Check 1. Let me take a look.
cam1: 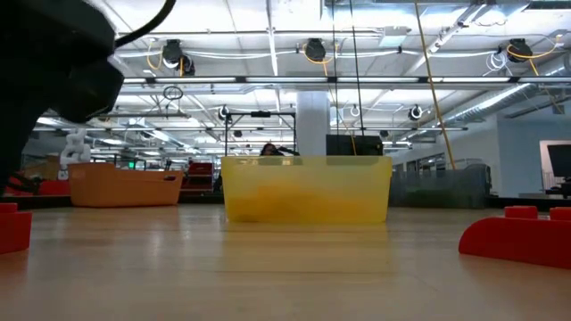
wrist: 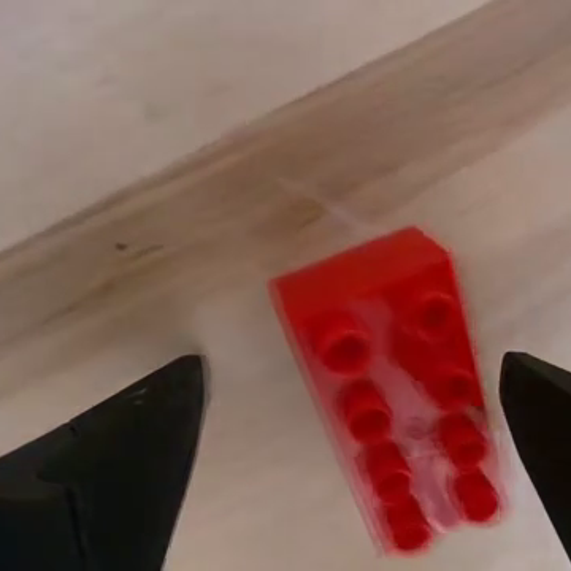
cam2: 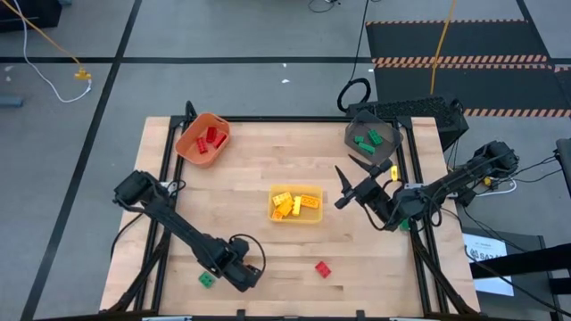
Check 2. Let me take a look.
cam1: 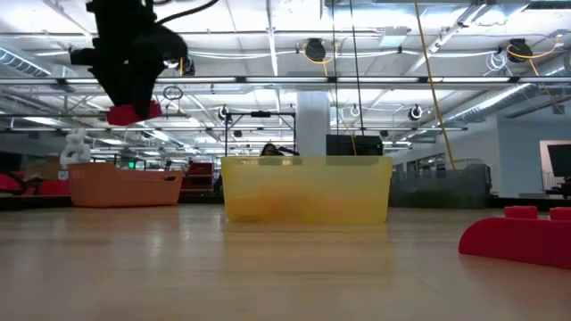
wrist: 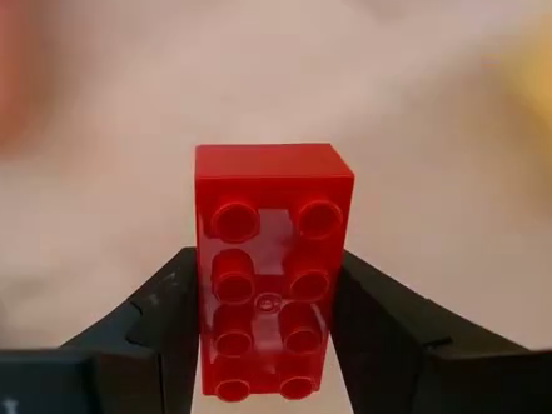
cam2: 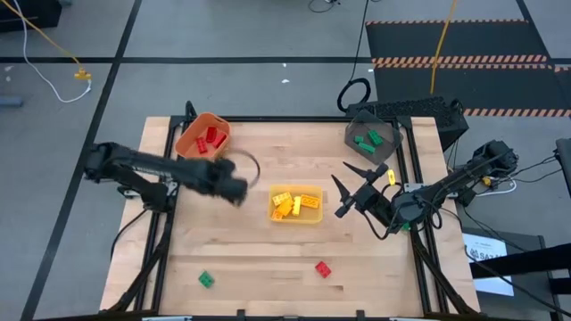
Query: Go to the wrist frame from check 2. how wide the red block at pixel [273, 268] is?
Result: 3.1 cm
